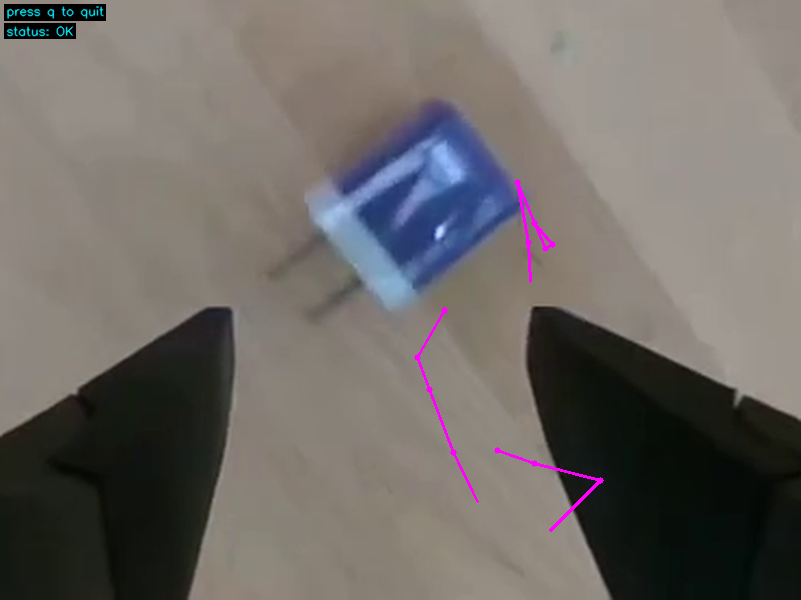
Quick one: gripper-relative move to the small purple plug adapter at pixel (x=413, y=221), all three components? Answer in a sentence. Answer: That's 1cm to the right, 0cm up and 4cm forward.
